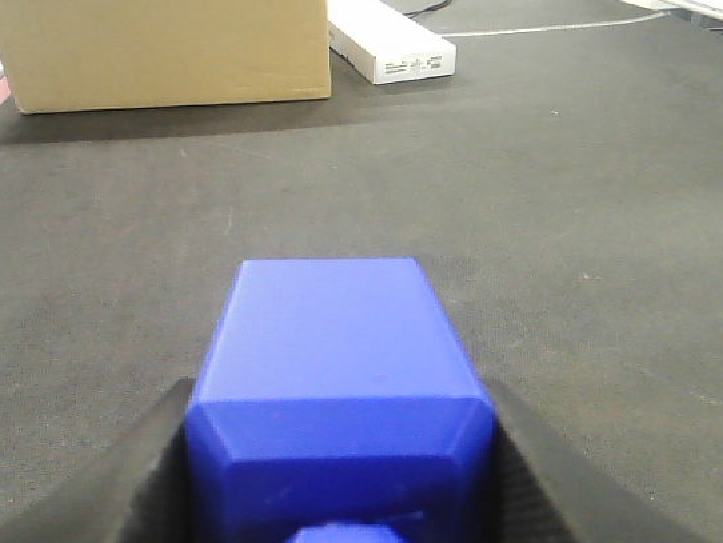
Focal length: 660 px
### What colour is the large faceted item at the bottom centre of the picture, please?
It is blue.

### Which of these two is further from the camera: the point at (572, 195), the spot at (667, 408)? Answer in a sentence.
The point at (572, 195) sits farther back.

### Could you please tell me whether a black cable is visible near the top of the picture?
Yes, there is one.

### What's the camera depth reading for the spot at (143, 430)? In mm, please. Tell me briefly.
Approximately 100 millimeters.

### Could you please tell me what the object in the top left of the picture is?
It is a brown cardboard box.

